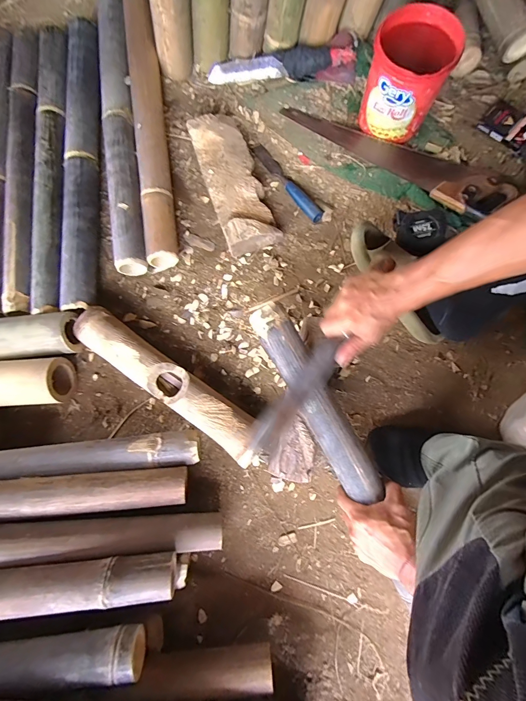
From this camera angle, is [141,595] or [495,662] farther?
[141,595]

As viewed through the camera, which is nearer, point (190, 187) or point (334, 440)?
point (334, 440)

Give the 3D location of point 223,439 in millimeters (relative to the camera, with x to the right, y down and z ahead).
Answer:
(-65, 146, 536)

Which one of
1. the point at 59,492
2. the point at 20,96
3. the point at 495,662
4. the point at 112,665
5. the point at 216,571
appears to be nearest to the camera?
the point at 495,662

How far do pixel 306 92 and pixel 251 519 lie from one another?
0.856 meters

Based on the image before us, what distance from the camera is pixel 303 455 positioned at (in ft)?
1.717

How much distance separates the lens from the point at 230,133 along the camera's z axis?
65.9 centimetres

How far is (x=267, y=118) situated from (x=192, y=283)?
393 millimetres

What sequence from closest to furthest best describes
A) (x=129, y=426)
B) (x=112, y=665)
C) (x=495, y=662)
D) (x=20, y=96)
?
(x=495, y=662) < (x=112, y=665) < (x=129, y=426) < (x=20, y=96)

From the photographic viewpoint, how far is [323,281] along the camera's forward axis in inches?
24.85

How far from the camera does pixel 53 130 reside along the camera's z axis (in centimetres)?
66.3

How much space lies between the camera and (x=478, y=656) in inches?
7.76

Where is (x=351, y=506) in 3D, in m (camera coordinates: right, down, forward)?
(0.125, 0.221, 0.462)

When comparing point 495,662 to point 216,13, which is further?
point 216,13

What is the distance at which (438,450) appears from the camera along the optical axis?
49.6cm

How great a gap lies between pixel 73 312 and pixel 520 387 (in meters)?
0.814

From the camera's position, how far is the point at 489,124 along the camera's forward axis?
2.190 ft

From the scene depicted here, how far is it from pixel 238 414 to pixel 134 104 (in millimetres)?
651

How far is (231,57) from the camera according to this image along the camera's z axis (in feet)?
2.362

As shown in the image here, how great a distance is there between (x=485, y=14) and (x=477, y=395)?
751mm

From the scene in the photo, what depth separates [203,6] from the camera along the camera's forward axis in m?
0.614

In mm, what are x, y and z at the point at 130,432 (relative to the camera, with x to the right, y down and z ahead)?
(-243, 150, 599)

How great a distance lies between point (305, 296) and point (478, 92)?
23.20 inches
